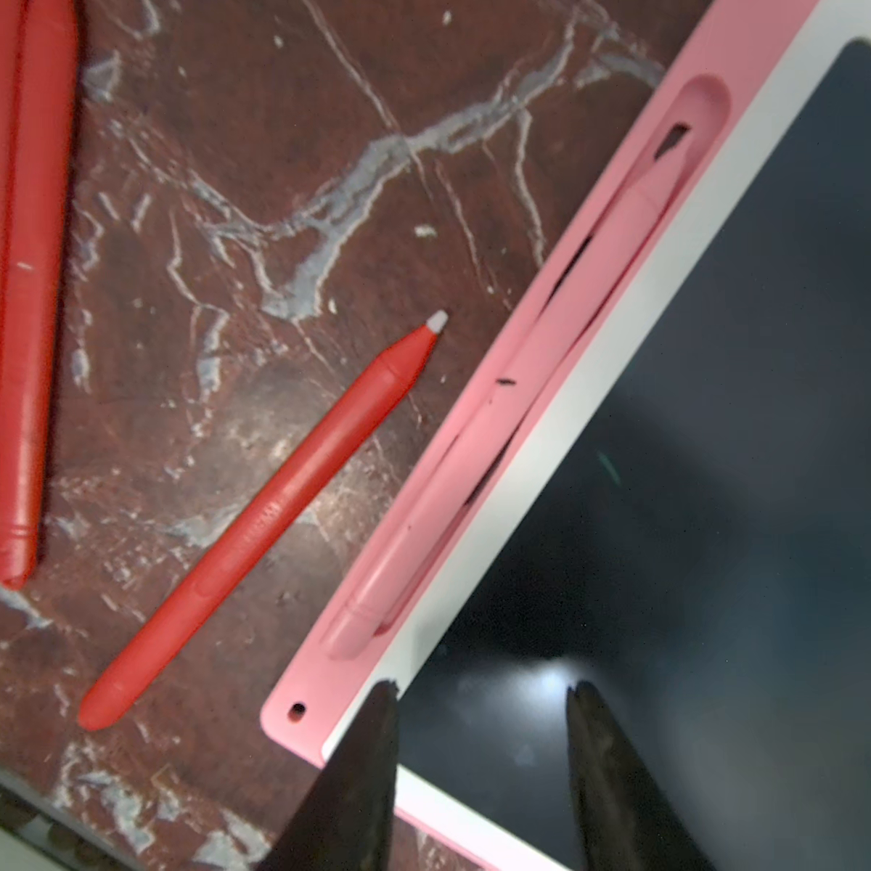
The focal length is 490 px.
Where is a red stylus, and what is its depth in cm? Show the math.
Pixel: (384, 382)
Edges: (83, 726), (444, 313)
Apparent span = √((444 - 83)² + (726 - 313)²) = 549 px
Actual span ≈ 11.7 cm
Distance from the camera = focal length × actual span / apparent span = 490 × 11.7 / 549 = 10.4 cm
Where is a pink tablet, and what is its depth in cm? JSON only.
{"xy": [800, 482], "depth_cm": 10.3}
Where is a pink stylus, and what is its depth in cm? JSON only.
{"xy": [631, 222], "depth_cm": 9.4}
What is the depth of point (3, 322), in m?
0.097
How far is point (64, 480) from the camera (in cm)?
10.4
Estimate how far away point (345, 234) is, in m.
0.097
